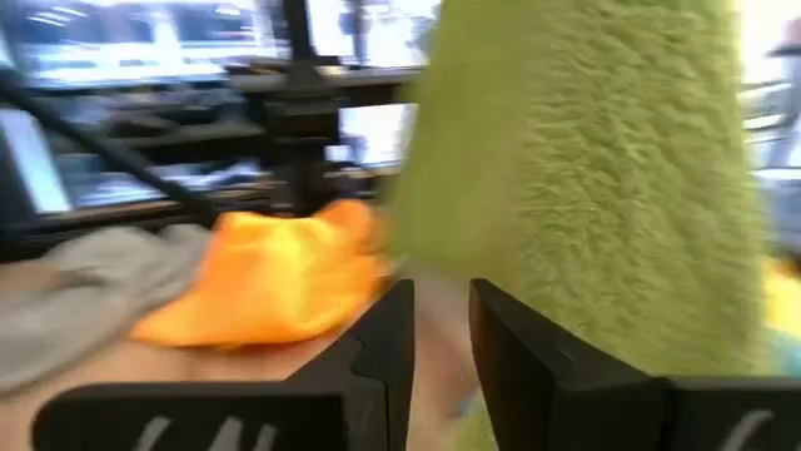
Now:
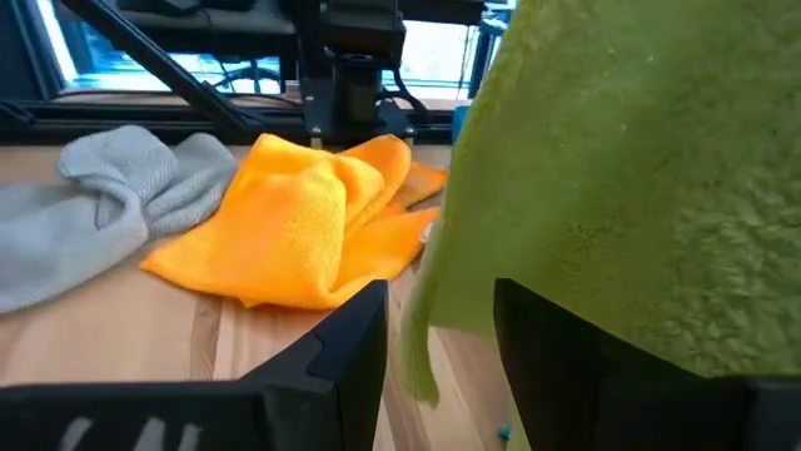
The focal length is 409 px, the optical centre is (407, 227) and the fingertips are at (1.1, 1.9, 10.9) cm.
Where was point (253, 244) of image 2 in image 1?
[231, 300]
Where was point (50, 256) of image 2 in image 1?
[53, 335]
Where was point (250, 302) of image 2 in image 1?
[233, 345]
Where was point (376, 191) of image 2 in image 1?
[338, 242]
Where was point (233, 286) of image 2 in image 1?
[216, 335]
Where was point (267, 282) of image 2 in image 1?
[246, 326]
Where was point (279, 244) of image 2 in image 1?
[254, 295]
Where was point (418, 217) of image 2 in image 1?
[373, 257]
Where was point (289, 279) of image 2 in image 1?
[266, 321]
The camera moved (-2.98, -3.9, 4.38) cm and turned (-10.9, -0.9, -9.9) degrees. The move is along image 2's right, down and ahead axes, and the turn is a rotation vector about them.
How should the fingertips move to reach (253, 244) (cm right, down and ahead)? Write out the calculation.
Same point in image 1: (231, 300)
Lens distortion: small
With the camera's turn undone = (231, 300) rotated by (10.9, 0.9, 9.9) degrees = (237, 191)
Parallax in y = 191 − 244 = -53 px
Pixels from centre = 191 − 227 = -36 px
Depth = (focal length × move down − pixels from centre × move ahead) / parallax = (409 × (-3.9) − (-36) × 4.38) / (-53) = (-1595.1 − (-157.68)) / (-53) = -1437.42 / (-53) = 27.1 cm
Right of the camera = (x − centre x) × depth / focal length = (253 − 407) × 27.1 / 409 = -10.2 cm
Down from the camera = (y − centre y) × depth / focal length = (244 − 227) × 27.1 / 409 = 1.1 cm
Offset = (right, down, depth) − fingertips = (-10.2, 1.1, 27.1) − (1.1, 1.9, 10.9) = (-11.3, -0.8, 16.2) cm
Would the fingertips close on that exact spot? no
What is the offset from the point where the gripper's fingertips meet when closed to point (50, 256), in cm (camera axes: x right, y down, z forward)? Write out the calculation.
Same point in image 1: (53, 335)
Lens distortion: small
With the camera's turn undone = (53, 335) rotated by (10.9, 0.9, 9.9) degrees = (64, 195)
Parallax in y = 195 − 256 = -61 px
Pixels from centre = 195 − 227 = -32 px
Depth = (focal length × move down − pixels from centre × move ahead) / parallax = (409 × (-3.9) − (-32) × 4.38) / (-61) = (-1595.1 − (-140.16)) / (-61) = -1454.94 / (-61) = 23.9 cm
Right of the camera ≈ -21.2 cm
Down from the camera ≈ 1.7 cm
Offset = (right, down, depth) − fingertips = (-21.2, 1.7, 23.9) − (1.1, 1.9, 10.9) = (-22.3, -0.2, 13.0) cm
Would the fingertips close on that exact spot? no
